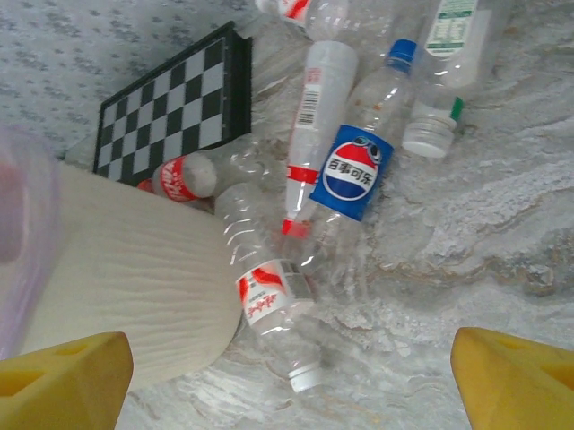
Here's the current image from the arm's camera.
Input: Pushing the chessboard at (188, 107) from its right side in the image, would it travel toward the middle or the edge of the photo?
Output: The edge
Input: If the arm is centered on the Pepsi-labelled bottle at (324, 232) and needs to be centered on the white-and-green label at (449, 33), does it move right or left in the camera view?
Output: Right
Input: With image x growing to the right, if the target is the Pepsi-labelled bottle at (324, 232) and the gripper is at the white-and-green label at (449, 33), is the error (target x minus gripper x) negative or positive?
Output: Negative
